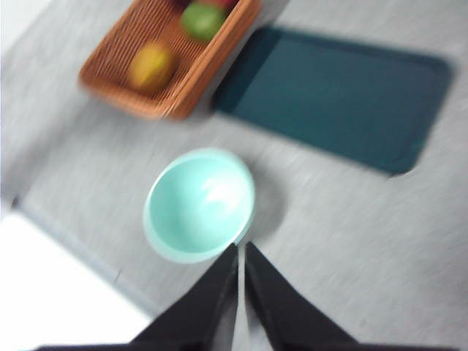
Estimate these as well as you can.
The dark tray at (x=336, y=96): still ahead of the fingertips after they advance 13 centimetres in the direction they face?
Yes.

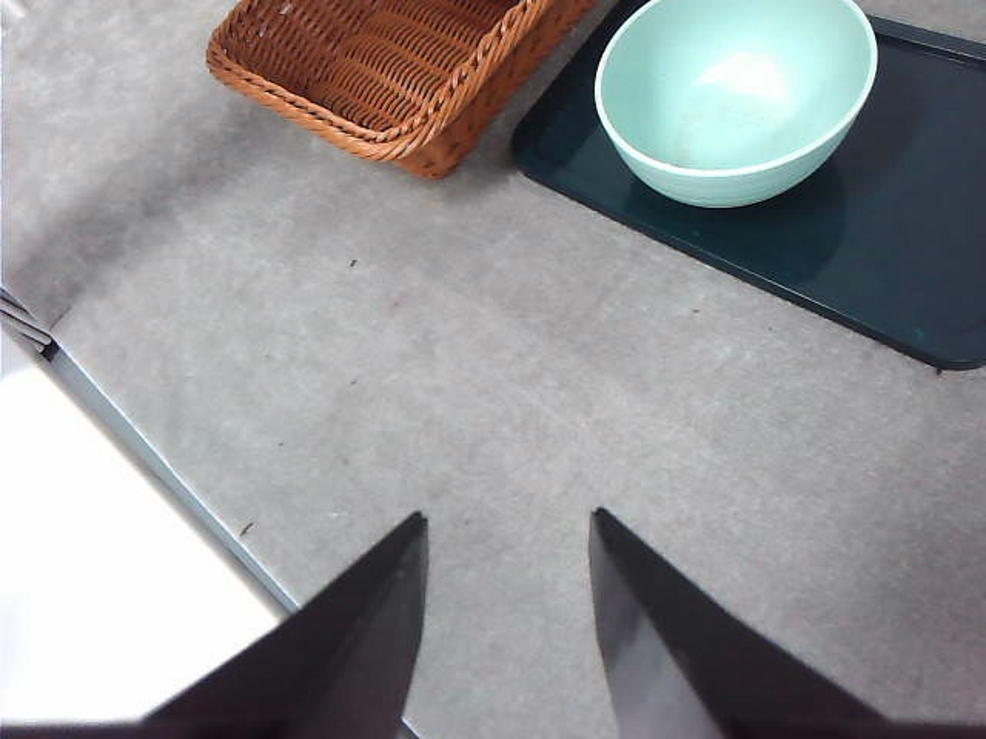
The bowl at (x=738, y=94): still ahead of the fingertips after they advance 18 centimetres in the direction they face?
Yes.

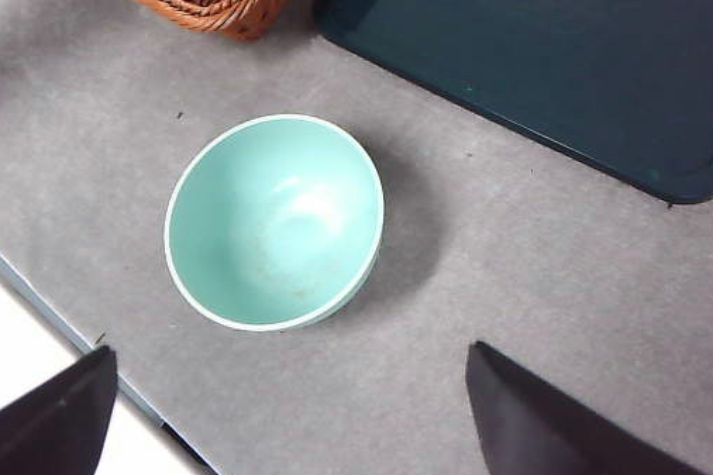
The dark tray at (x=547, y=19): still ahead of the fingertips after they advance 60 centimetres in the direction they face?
No.

